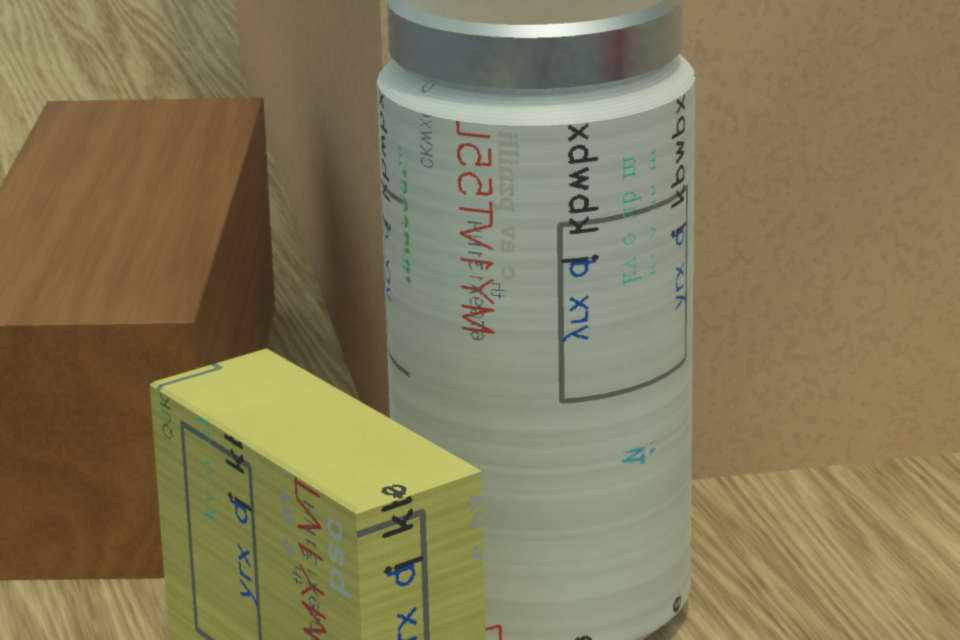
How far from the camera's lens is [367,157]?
0.670m

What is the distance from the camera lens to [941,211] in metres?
0.669

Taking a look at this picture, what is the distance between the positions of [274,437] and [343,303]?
24.6cm

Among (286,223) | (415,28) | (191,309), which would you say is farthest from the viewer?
(286,223)

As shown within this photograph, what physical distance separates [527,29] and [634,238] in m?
0.052

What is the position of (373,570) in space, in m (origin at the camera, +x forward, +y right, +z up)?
(0.487, -0.020, -0.046)

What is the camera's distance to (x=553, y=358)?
0.562 metres

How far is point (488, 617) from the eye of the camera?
589 millimetres

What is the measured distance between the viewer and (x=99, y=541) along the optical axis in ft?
2.089

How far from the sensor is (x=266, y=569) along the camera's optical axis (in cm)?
51.4

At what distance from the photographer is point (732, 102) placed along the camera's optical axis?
647 millimetres

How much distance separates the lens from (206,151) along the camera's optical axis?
0.728 meters

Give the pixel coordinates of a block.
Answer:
(118, 313)

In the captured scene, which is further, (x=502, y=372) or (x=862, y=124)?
(x=862, y=124)

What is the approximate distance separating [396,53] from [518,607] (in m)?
0.126

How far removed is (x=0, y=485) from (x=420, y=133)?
0.150 m

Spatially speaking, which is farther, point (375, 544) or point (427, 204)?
point (427, 204)

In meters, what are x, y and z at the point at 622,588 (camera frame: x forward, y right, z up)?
(0.589, 0.032, -0.060)
